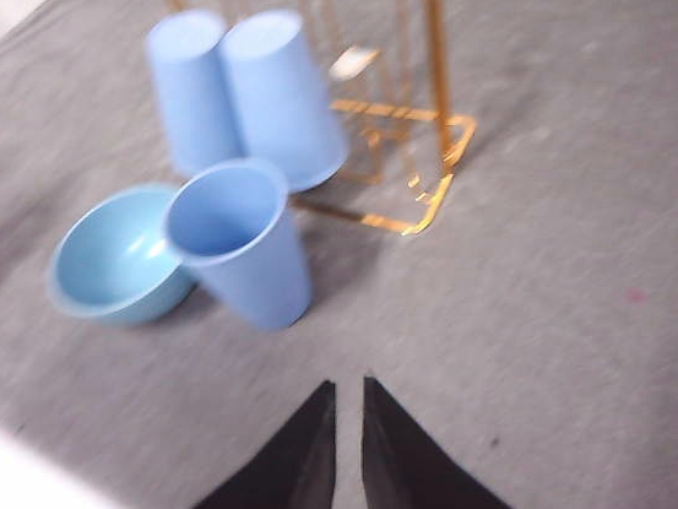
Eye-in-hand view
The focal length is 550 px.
Splitting the image down the middle and listing items per half, on which half's list, right or left, does the bowl at x=118, y=274 not appear?
[A] left
[B] right
B

To spot the bowl at x=118, y=274 near the end of an edge-to-edge sweep of the photo, should the sweep begin at the right or left edge?
[A] left
[B] right
B

